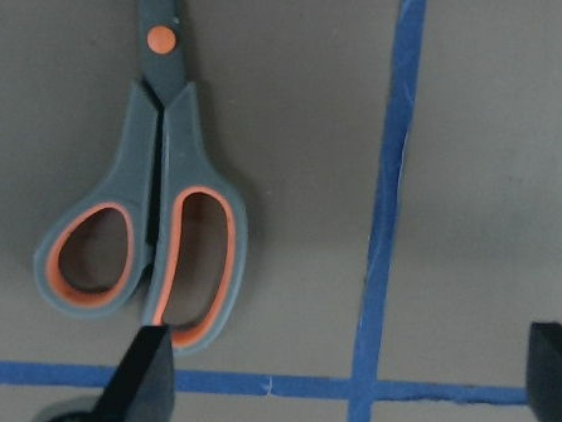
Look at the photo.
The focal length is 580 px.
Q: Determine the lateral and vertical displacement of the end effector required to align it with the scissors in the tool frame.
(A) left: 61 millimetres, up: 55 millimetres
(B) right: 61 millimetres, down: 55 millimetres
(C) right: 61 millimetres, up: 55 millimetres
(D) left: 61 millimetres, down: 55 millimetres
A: A
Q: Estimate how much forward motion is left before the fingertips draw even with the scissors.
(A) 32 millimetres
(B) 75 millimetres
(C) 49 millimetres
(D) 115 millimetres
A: C
